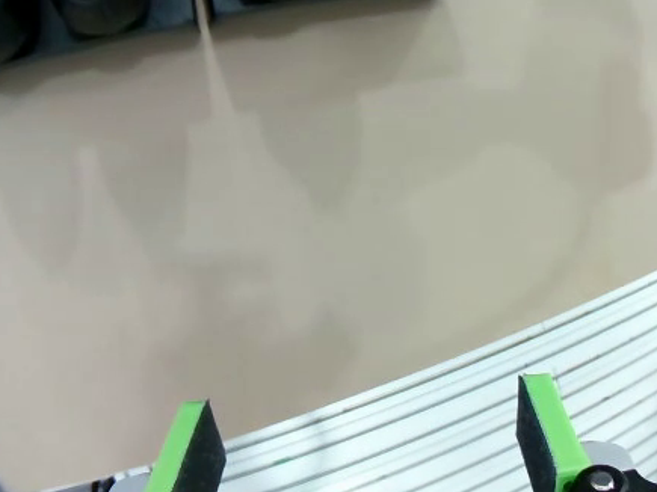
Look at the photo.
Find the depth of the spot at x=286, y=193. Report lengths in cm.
45.0 centimetres.
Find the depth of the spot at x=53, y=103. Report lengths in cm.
42.1 centimetres.
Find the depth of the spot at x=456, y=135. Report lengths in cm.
47.7 centimetres.
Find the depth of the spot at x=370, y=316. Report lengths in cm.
45.6 centimetres.
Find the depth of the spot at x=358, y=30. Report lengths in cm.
46.8 centimetres.
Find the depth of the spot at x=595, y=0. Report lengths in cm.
51.5 centimetres.
